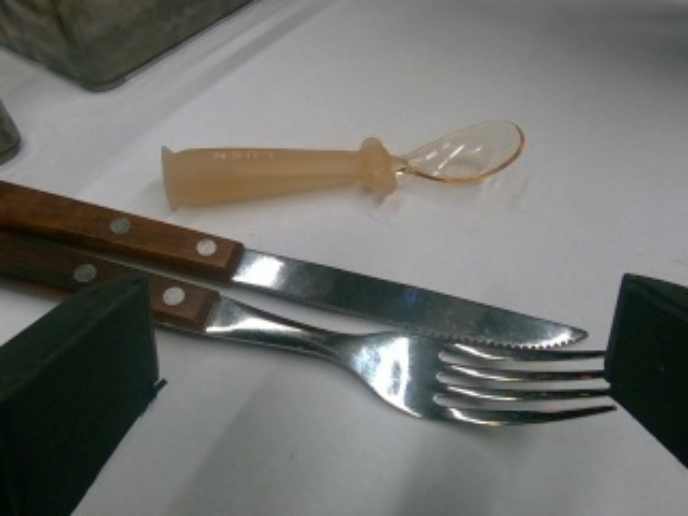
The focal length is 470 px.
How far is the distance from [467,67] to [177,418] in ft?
0.67

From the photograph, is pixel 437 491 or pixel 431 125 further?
pixel 431 125

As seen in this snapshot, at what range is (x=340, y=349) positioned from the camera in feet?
0.42

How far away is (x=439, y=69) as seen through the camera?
0.23 meters

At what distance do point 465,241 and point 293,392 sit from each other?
79mm

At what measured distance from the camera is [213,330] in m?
0.13

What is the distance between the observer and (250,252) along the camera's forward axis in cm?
14.3

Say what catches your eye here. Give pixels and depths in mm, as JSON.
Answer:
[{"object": "wood-handled knife", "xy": [312, 284], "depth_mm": 139}, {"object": "amber spoon", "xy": [345, 166], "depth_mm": 165}, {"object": "fork", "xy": [398, 373], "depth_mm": 127}]

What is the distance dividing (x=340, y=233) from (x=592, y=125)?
0.445 ft

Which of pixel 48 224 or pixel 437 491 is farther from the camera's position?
pixel 48 224

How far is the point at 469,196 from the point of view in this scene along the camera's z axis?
17.5cm

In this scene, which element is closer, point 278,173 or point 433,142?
point 278,173

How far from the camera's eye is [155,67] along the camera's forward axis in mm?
206

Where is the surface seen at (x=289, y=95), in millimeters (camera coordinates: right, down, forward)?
(-24, -71, 203)

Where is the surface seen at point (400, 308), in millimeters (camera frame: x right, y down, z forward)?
(17, 15, 139)

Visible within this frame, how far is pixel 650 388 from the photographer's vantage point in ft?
0.25

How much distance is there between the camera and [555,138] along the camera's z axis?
0.20 meters

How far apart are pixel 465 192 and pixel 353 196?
0.141ft
